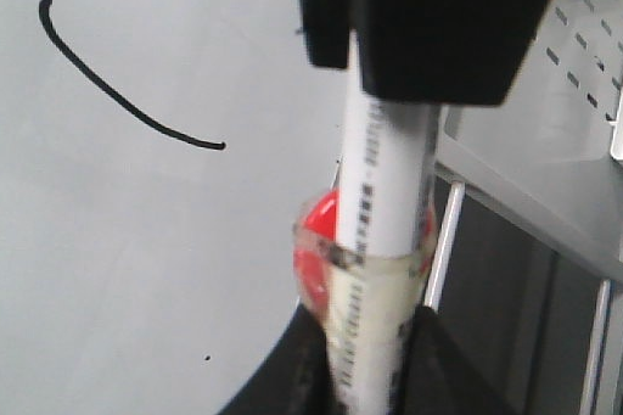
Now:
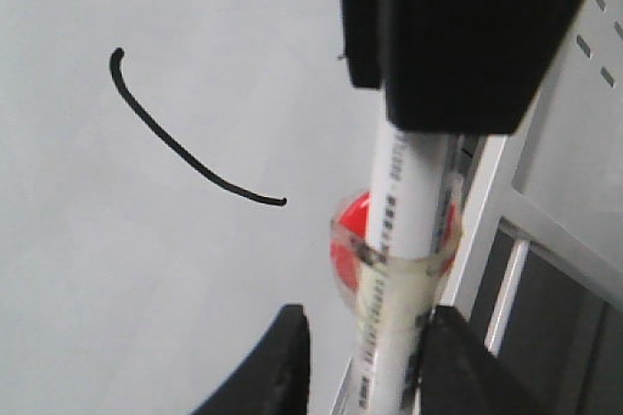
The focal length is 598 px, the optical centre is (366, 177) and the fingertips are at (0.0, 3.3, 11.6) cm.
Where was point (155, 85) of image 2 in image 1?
[95, 39]
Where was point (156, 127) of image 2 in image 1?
[89, 72]
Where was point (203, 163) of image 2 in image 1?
[137, 106]
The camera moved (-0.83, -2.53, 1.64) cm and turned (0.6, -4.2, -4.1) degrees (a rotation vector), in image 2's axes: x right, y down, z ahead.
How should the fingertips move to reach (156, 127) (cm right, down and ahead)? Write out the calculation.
Match in image 1: (89, 72)
Lens distortion: small
Corrected for the turn = (89, 72) rotated by (-0.6, 4.2, 4.1) degrees = (149, 64)
Parallax in y = 64 - 127 = -63 px
Pixels from centre = 64 - 177 = -113 px
Depth = (focal length * move down - pixels from centre * move ahead) / parallax = (598 * (-2.53) - (-113) * 1.64) / (-63) = (-1512.94 - (-185.32)) / (-63) = -1327.62 / (-63) = 21.1 cm
Right of the camera = (x - centre x) * depth / focal length = (156 - 366) * 21.1 / 598 = -7.4 cm
Down from the camera = (y - centre y) * depth / focal length = (127 - 177) * 21.1 / 598 = -1.8 cm
From the fingertips = (right, down, depth) - fingertips = (-7.4, -1.8, 21.1) - (0.0, 3.3, 11.6) = (-7.4, -5.1, 9.5) cm
Is that point where the fingertips would close? no
